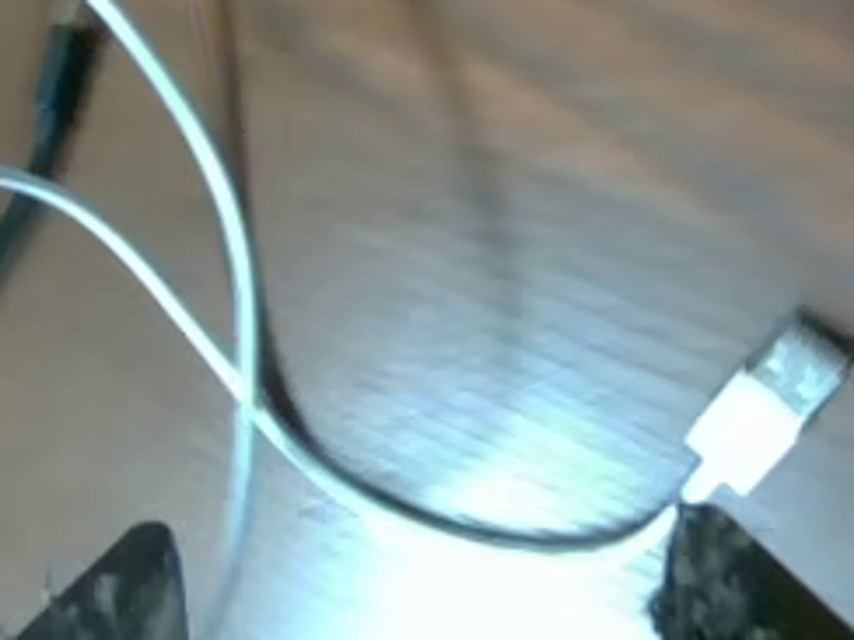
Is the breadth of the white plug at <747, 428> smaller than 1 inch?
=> Yep.
